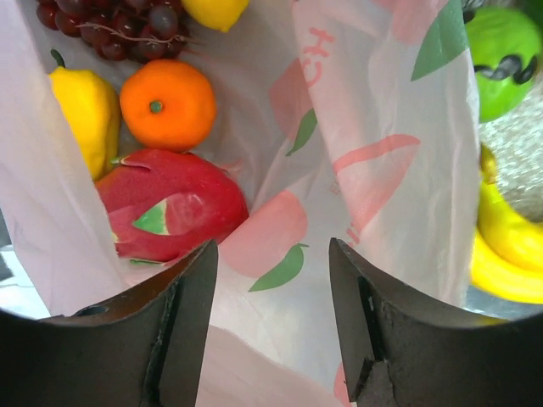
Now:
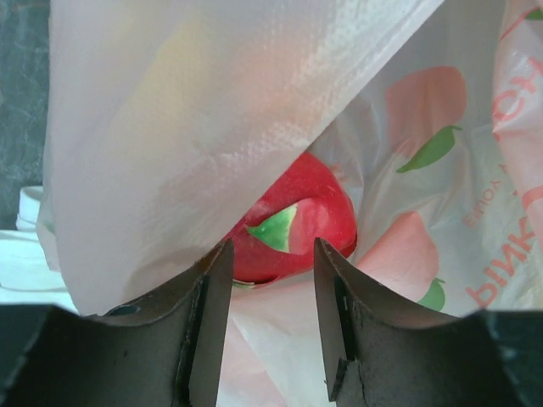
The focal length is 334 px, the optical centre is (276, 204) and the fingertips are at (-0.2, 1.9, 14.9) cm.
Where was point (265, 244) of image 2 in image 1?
[147, 231]
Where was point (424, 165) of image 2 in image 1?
[299, 147]
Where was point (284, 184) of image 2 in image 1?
[161, 185]
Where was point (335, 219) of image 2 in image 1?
[209, 203]
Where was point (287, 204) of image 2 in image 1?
[158, 201]
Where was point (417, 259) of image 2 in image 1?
[279, 229]
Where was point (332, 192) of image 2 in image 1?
[204, 184]
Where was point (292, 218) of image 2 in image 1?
[164, 210]
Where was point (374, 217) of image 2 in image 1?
[264, 194]
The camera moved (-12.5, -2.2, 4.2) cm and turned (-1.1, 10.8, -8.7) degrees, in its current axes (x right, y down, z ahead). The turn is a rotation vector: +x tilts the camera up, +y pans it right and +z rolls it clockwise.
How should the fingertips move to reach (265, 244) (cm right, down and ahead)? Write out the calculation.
Match in image 1: (147, 231)
Lens distortion: small
Corrected for the turn = (147, 231) rotated by (1.1, -10.8, 8.7) degrees = (66, 200)
Parallax in x = 66 - 265 = -199 px
Pixels from centre = 66 - 276 = -210 px
Depth = (focal length × move right - pixels from centre × move ahead) / parallax = (334 × (-12.5) - (-210) × 4.2) / (-199) = (-4175 - (-882)) / (-199) = -3293 / (-199) = 16.5 cm
Right of the camera = (x - centre x) × depth / focal length = (265 - 276) × 16.5 / 334 = -0.5 cm
Down from the camera = (y - centre y) × depth / focal length = (244 - 204) × 16.5 / 334 = 2.0 cm
From the fingertips = (right, down, depth) - fingertips = (-0.5, 2.0, 16.5) - (-0.2, 1.9, 14.9) = (-0.3, 0.1, 1.6) cm
Between the fingers? maybe
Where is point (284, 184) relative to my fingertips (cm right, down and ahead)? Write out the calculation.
Match in image 1: (161, 185)
Lens distortion: small
Corrected for the turn = (161, 185) rotated by (1.1, -10.8, 8.7) degrees = (90, 153)
Parallax in x = 90 - 284 = -194 px
Pixels from centre = 90 - 276 = -186 px
Depth = (focal length × move right - pixels from centre × move ahead) / parallax = (334 × (-12.5) - (-186) × 4.2) / (-194) = (-4175 - (-781.2)) / (-194) = -3393.8 / (-194) = 17.5 cm
Right of the camera = (x - centre x) × depth / focal length = (284 - 276) × 17.5 / 334 = 0.4 cm
Down from the camera = (y - centre y) × depth / focal length = (184 - 204) × 17.5 / 334 = -1.0 cm
From the fingertips = (right, down, depth) - fingertips = (0.4, -1.0, 17.5) - (-0.2, 1.9, 14.9) = (0.6, -2.9, 2.6) cm
Between the fingers? no
